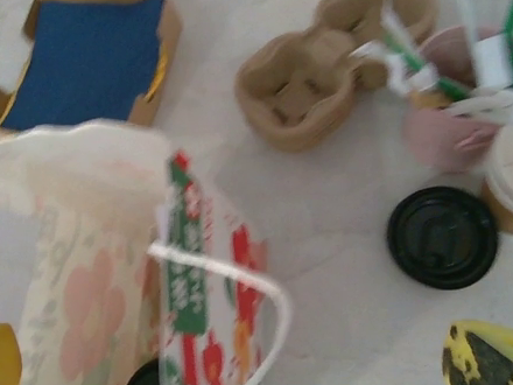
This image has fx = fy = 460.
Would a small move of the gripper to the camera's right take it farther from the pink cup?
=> No.
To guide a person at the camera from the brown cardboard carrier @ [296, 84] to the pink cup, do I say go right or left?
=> Right.
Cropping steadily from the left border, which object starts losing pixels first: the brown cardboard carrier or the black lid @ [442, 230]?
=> The brown cardboard carrier.
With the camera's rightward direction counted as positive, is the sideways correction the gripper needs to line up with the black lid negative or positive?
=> Positive.
